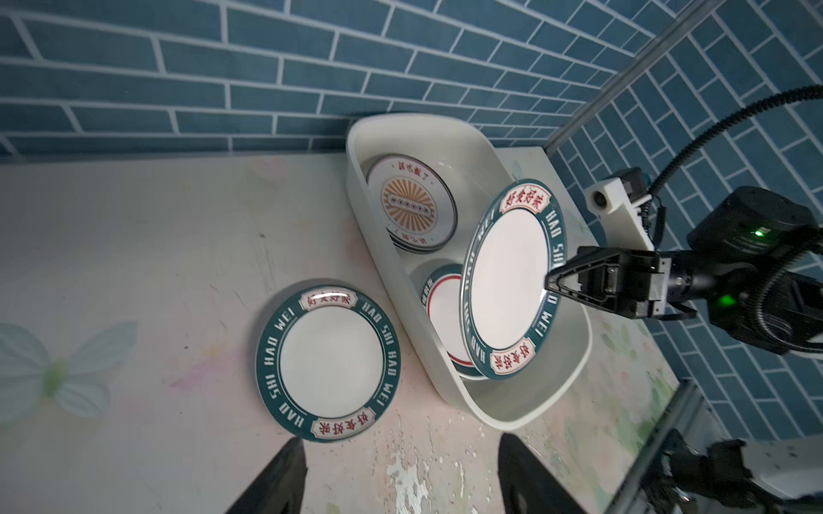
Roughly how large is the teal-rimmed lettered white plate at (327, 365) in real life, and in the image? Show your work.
Real span ≈ 17.8 cm
Edge pixels: (256, 363), (400, 363)
Span in pixels = 400 − 256 = 144 px
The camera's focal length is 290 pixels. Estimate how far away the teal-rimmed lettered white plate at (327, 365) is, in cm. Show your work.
Distance from the camera = focal length × real span ÷ span in pixels = 290 × 17.8 ÷ 144 = 35.8 cm
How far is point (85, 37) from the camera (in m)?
0.266
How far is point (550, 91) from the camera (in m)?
0.668
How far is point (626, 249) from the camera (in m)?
0.306
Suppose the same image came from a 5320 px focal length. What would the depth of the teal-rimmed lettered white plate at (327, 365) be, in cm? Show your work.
Distance from the camera = focal length × real span ÷ span in pixels = 5320 × 17.8 ÷ 144 = 657.6 cm
